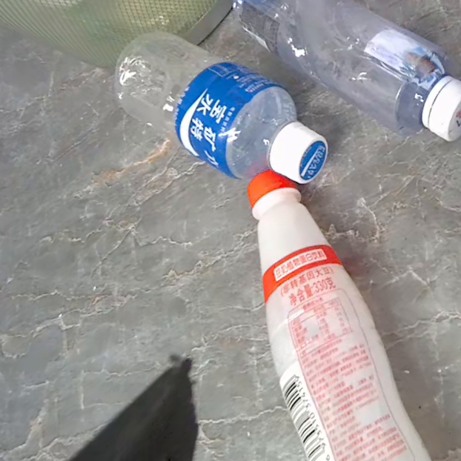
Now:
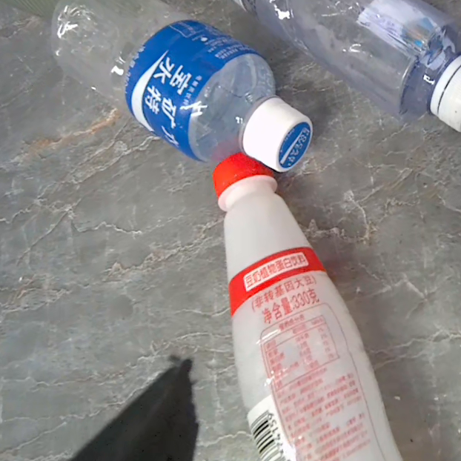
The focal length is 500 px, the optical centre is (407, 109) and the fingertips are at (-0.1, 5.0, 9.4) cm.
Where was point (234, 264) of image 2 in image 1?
[266, 262]
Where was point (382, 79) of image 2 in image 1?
[383, 101]
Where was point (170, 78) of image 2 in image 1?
[210, 110]
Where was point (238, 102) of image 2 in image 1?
[265, 127]
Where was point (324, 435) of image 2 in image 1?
[340, 391]
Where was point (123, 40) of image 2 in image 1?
[172, 82]
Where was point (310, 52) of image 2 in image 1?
[323, 82]
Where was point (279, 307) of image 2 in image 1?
[303, 292]
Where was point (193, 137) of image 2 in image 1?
[229, 158]
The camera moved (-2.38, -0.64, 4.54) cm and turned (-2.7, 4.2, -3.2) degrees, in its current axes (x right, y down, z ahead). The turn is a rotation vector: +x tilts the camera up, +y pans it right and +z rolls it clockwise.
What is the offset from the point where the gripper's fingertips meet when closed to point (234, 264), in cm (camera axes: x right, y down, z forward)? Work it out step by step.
Same point in image 1: (266, 262)
Lens distortion: small, but non-square pixels can throw off triangulation
Depth ≈ 23.5 cm
Right of the camera ≈ -8.2 cm
Down from the camera ≈ 6.8 cm
From the fingertips = (right, down, depth) - fingertips = (-8.2, 6.8, 23.5) - (-0.1, 5.0, 9.4) = (-8.1, 1.8, 14.1) cm
Between the fingers? no
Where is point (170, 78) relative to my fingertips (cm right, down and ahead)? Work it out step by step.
Same point in image 1: (210, 110)
Lens distortion: small
With the camera's turn undone = (210, 110) rotated by (2.7, -4.2, 3.2) degrees = (167, 74)
Parallax in y = 74 - 78 = -4 px, too small to triangulate
Depth ≈ 24.7 cm
Right of the camera = (x - centre x) * depth / focal length = (170 - 407) * 24.7 / 500 = -11.7 cm
Down from the camera = (y - centre y) * depth / focal length = (78 - 109) * 24.7 / 500 = -1.5 cm
From the fingertips = (right, down, depth) - fingertips = (-11.7, -1.5, 24.7) - (-0.1, 5.0, 9.4) = (-11.6, -6.5, 15.3) cm
Between the fingers? no
